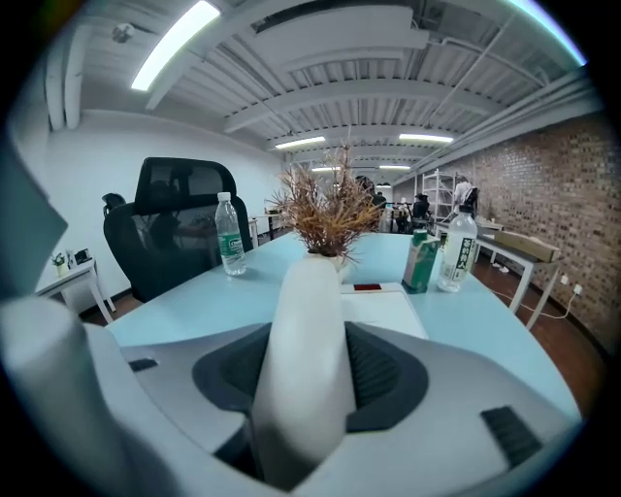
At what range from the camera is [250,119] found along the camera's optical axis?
6.497 feet

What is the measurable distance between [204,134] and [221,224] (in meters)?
3.10

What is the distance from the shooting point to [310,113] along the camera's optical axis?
7.406 feet

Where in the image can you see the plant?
(325, 209)

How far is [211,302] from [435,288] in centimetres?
52.9

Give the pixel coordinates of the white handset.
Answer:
[309,310]

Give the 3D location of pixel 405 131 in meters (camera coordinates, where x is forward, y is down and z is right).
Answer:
(2.415, -2.605, 2.079)

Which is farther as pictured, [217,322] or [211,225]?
[211,225]

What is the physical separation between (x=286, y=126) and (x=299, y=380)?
386.8 cm

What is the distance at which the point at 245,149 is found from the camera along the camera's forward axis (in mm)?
2831

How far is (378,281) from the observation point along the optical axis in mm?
365

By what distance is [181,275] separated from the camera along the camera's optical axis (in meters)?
0.36

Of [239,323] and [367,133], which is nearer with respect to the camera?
[239,323]

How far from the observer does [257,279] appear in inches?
14.81

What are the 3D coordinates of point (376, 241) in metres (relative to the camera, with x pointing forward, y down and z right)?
(0.755, -0.039, 0.354)

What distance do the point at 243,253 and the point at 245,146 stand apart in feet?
11.83

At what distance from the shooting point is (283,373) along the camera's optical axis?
7.6 cm

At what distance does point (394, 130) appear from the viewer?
2482 mm

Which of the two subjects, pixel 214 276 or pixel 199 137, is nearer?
pixel 214 276
